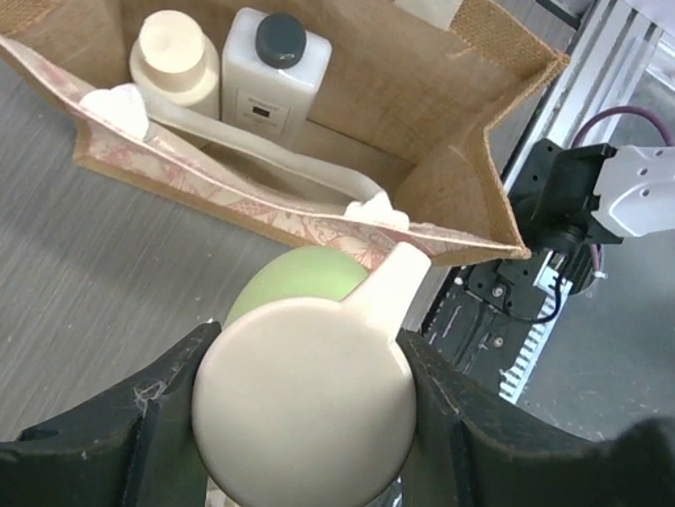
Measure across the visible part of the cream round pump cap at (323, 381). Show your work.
Actual span ~ 4.8 cm
Opposite edges: (199, 370), (413, 389)
Span in pixels = sqrt((413 - 199)**2 + (389 - 370)**2) = 215 px
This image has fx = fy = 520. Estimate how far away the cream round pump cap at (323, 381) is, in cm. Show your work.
Depth = focal length * actual span / span in pixels = 520 * 4.8 / 215 = 11.6 cm
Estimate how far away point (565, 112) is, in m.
0.598
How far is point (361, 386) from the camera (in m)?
0.113
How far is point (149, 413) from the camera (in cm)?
9.3
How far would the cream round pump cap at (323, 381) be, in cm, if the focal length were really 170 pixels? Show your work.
Depth = focal length * actual span / span in pixels = 170 * 4.8 / 215 = 3.8 cm
